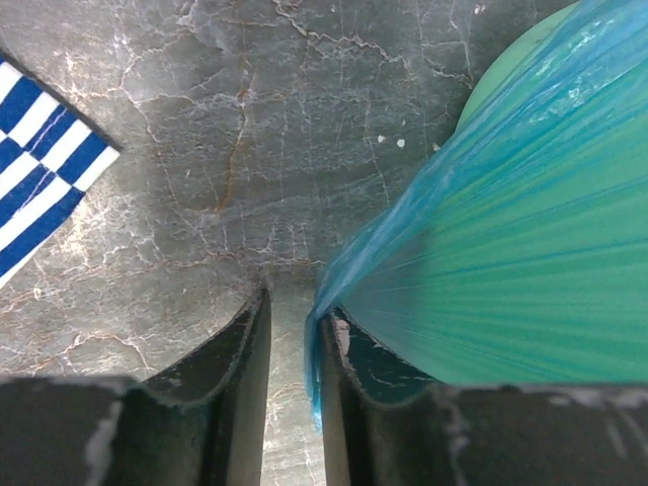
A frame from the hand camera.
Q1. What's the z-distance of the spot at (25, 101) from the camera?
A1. 0.103 m

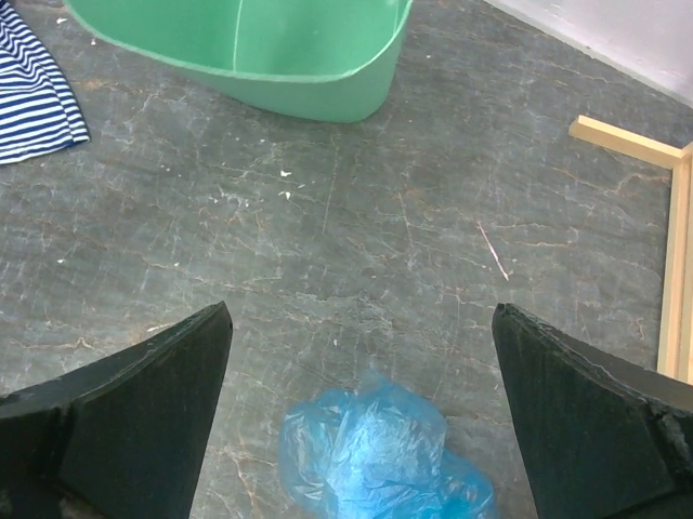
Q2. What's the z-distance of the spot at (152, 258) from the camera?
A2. 0.455 m

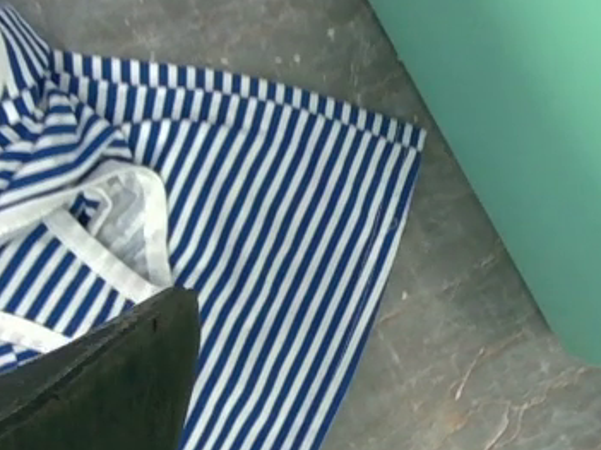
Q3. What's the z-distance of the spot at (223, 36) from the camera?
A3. 0.426 m

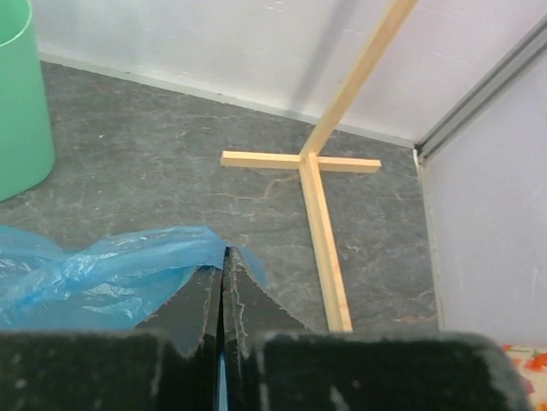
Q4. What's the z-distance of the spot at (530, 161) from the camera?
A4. 0.608 m

